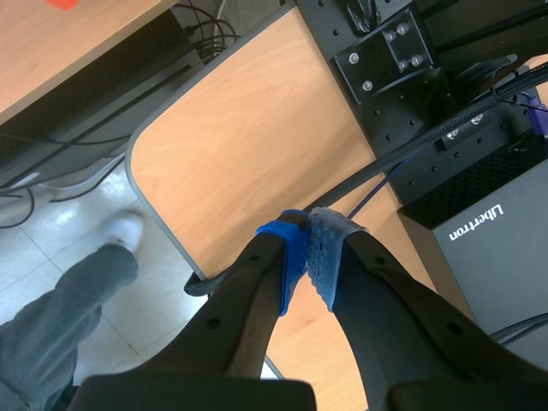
Distance of the black box at pixel (x=488, y=232) from the lens?
Answer:
32.7 cm.
What's the range from the camera to the surface at (x=133, y=86)?
Answer:
49.2 cm.
Under 49 cm from the camera, the surface at (x=92, y=251)? (Y/N)
Answer:
N.
